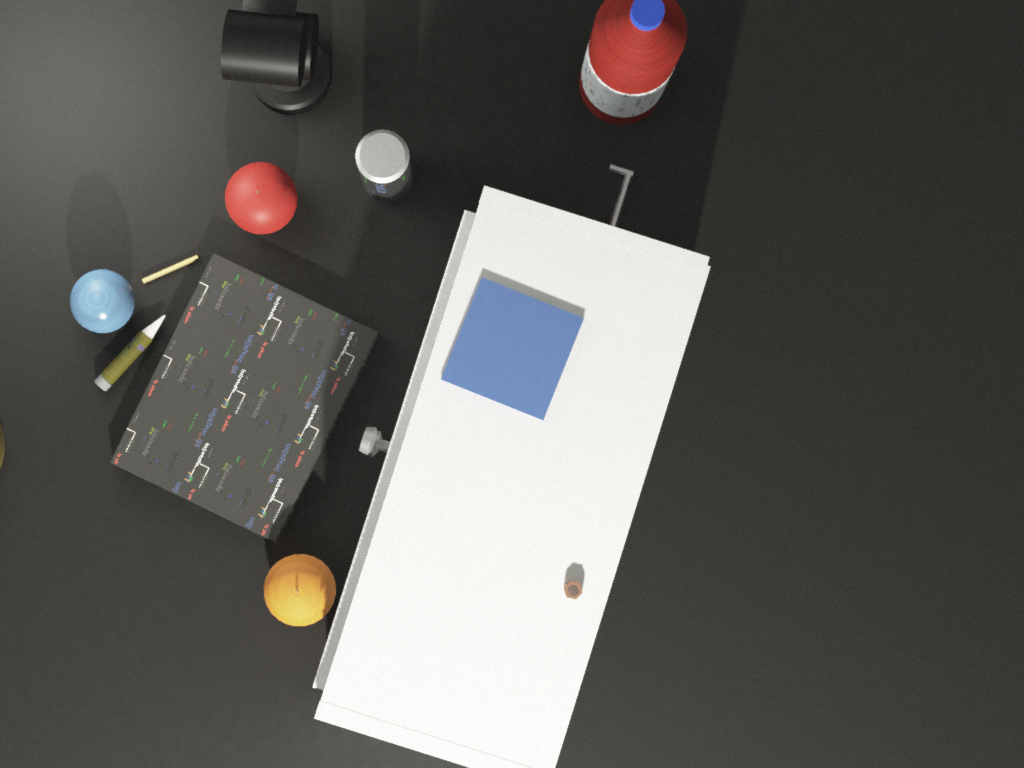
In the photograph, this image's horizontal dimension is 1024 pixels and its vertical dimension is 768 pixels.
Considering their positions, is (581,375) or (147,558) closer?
(581,375)

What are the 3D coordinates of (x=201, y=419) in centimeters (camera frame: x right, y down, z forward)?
(-31.9, 3.6, 202.5)

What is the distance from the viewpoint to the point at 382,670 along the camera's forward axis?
1.834m

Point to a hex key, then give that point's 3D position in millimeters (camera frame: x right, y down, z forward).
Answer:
(622, 192), at (116, -201, 2065)

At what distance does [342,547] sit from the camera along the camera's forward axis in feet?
6.702

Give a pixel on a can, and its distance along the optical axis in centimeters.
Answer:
(384, 165), 193.2 centimeters

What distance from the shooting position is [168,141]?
2.063m

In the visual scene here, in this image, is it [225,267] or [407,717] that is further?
[225,267]

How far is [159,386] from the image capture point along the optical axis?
2.026 meters

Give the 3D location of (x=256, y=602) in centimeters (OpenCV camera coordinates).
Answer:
(-26.4, 22.6, 203.7)

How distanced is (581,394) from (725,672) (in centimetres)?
38.0

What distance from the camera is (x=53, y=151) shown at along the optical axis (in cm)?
206.0

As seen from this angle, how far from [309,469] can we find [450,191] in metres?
0.326

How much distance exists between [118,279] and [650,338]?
555mm

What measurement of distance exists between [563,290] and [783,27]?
43.9 cm

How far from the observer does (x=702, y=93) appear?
2080 mm

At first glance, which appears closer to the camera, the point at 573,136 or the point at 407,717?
the point at 407,717

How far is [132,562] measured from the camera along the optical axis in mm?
2037

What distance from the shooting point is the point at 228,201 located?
2010mm
